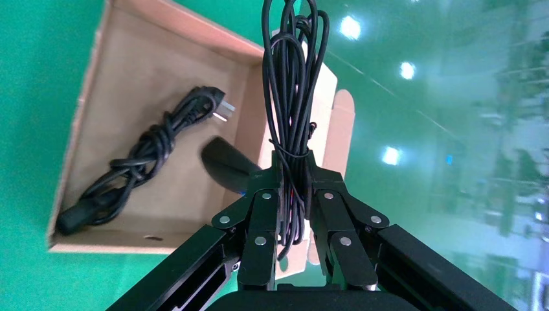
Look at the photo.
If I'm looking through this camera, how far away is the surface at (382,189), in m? Roughly 0.571 m.
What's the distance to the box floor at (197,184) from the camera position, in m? Roughly 0.335 m.
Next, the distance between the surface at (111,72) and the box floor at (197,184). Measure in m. Roughly 0.148 m.
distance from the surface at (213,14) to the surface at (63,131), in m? Roughly 0.213 m.
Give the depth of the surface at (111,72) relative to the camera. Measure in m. Roughly 0.279 m.
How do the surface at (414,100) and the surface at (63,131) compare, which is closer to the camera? The surface at (63,131).
